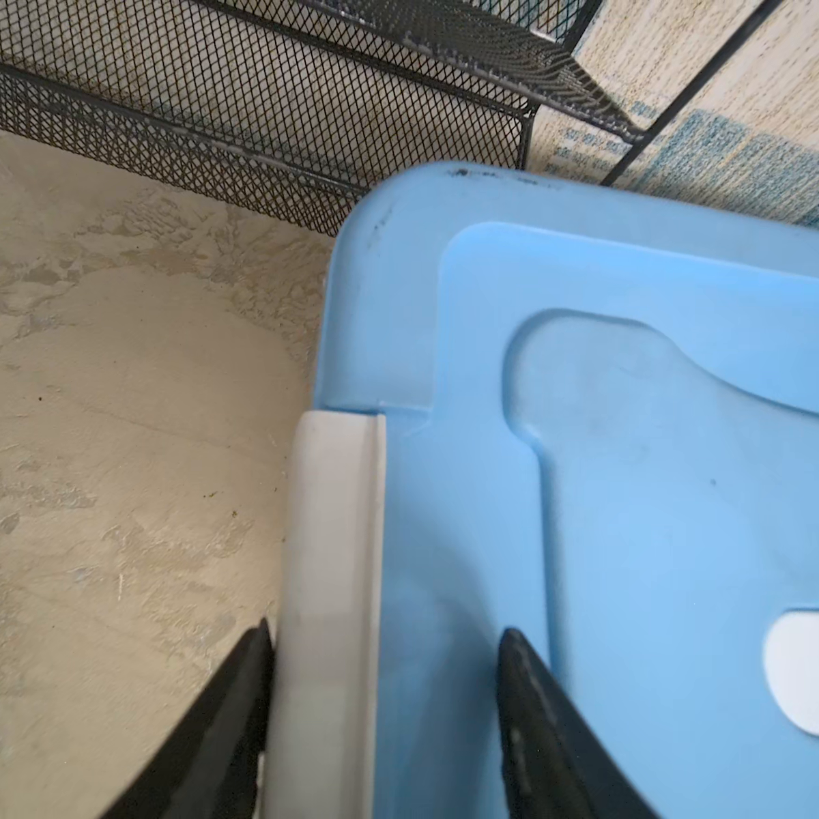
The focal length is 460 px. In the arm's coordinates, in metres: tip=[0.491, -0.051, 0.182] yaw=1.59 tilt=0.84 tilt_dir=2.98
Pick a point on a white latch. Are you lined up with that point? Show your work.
White latch: pixel (329, 531)
Where the gripper would land, going straight down: (380, 660)
Gap right in the picture ~ -0.012 m
Gap up in the picture ~ 0.023 m
Picture right, in the arm's axes = (cos(yaw), sin(yaw)) = (cos(1.59), sin(1.59)) = (-0.019, 1.000)
Picture up, in the arm's axes = (-sin(yaw), cos(yaw)) = (-1.000, -0.019)
Move = gap right * picture right + gap up * picture up = -0.012 * (-0.019, 1.000) + 0.023 * (-1.000, -0.019) = (-0.023, -0.012) m
New position = tip + move = (0.491, -0.051) + (-0.023, -0.012) = (0.468, -0.063) m
Distance to move = sqrt((-0.023)**2 + (-0.012)**2) = 0.026 m
Lined up (within 0.02 m)? 0.026 >= 0.02, so no
